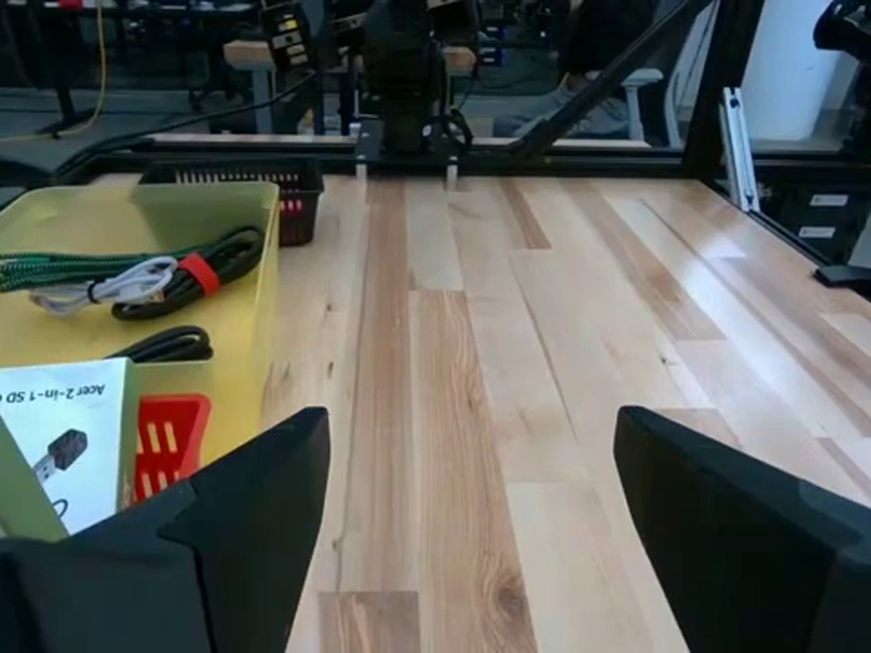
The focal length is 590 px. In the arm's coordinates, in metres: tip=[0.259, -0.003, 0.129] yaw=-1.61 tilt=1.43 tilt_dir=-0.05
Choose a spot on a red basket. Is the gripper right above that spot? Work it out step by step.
Red basket: pixel (173, 414)
Spot straight below the gripper: below the image
Offset right in the image ~ -0.112 m
Offset up in the image ~ 0.110 m
Image right, in the arm's axes = (cos(yaw), sin(yaw)) = (cos(-1.61), sin(-1.61)) = (-0.039, -0.999)
Image up, in the arm's axes = (-sin(yaw), cos(yaw)) = (0.999, -0.039)
Move = offset right * image right + offset up * image up = -0.112 * (-0.039, -0.999) + 0.110 * (0.999, -0.039) = (0.114, 0.108) m
New position = tip + move = (0.259, -0.003) + (0.114, 0.108) = (0.373, 0.105) m
Length of the move = sqrt(0.114**2 + 0.108**2) = 0.157 m
Lined up (within 0.02 m)? 0.157 >= 0.02, so no
